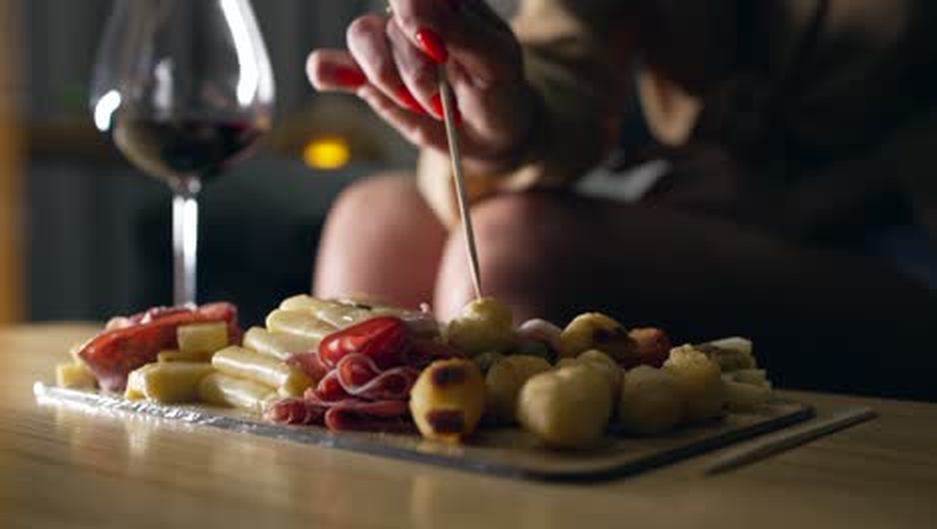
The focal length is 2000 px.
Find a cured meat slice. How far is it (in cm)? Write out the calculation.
Location: (147, 339)
Opposite edges: (87, 363), (233, 305)
Span in the image = √((233 - 87)² + (363 - 305)²) = 157 px
True span ≈ 6.8 cm
Distance from the camera = focal length × true span / span in the image = 2000 × 6.8 / 157 = 86.6 cm
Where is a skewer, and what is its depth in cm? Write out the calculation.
Location: (459, 175)
Opposite edges: (441, 65), (479, 297)
Span in the image = √((479 - 441)² + (297 - 65)²) = 235 px
True span ≈ 10.4 cm
Distance from the camera = focal length × true span / span in the image = 2000 × 10.4 / 235 = 88.5 cm
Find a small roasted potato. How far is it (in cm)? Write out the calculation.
Location: (565, 407)
Opposite edges: (517, 409), (609, 405)
Span in the image = √((609 - 517)² + (409 - 405)²) = 92 px
True span ≈ 3.3 cm
Distance from the camera = focal length × true span / span in the image = 2000 × 3.3 / 92 = 71.7 cm
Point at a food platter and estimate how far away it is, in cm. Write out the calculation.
Location: (479, 449)
Opposite edges: (41, 401), (803, 419)
Span in the image = √((803 - 41)² + (419 - 401)²) = 762 px
True span ≈ 27.1 cm
Distance from the camera = focal length × true span / span in the image = 2000 × 27.1 / 762 = 71.1 cm
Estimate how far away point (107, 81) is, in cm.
114.6
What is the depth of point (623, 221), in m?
1.162
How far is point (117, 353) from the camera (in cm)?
86.0
